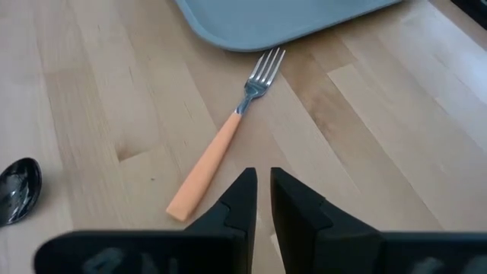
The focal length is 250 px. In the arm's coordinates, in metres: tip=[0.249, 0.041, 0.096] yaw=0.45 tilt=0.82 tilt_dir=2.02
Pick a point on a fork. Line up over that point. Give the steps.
Fork: at (190, 194)
Spot straight below the gripper: (254, 217)
Error right in the picture ≈ -0.054 m
Error up in the picture ≈ 0.015 m
Picture right, in the arm's axes = (cos(yaw), sin(yaw)) = (cos(0.45), sin(0.45)) = (0.900, 0.435)
Picture up, in the arm's axes = (-sin(yaw), cos(yaw)) = (-0.435, 0.900)
Move = error right × picture right + error up × picture up = -0.054 × (0.900, 0.435) + 0.015 × (-0.435, 0.900) = (-0.055, -0.010) m
Target = tip + move = (0.249, 0.041) + (-0.055, -0.010) = (0.194, 0.031) m
Length of the move = √((-0.055)² + (-0.010)²) = 0.056 m
Lined up to begin with (within 0.02 m)? 0.056 ≥ 0.02, so no
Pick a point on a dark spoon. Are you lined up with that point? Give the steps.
Dark spoon: at (20, 180)
Spot straight below the gripper: (254, 217)
Error right in the picture ≈ -0.185 m
Error up in the picture ≈ 0.022 m
Picture right, in the arm's axes = (cos(yaw), sin(yaw)) = (cos(0.45), sin(0.45)) = (0.900, 0.435)
Picture up, in the arm's axes = (-sin(yaw), cos(yaw)) = (-0.435, 0.900)
Move = error right × picture right + error up × picture up = -0.185 × (0.900, 0.435) + 0.022 × (-0.435, 0.900) = (-0.176, -0.061) m
Target = tip + move = (0.249, 0.041) + (-0.176, -0.061) = (0.073, -0.020) m
Length of the move = √((-0.176)² + (-0.061)²) = 0.186 m
Lined up (within 0.02 m)? 0.186 ≥ 0.02, so no
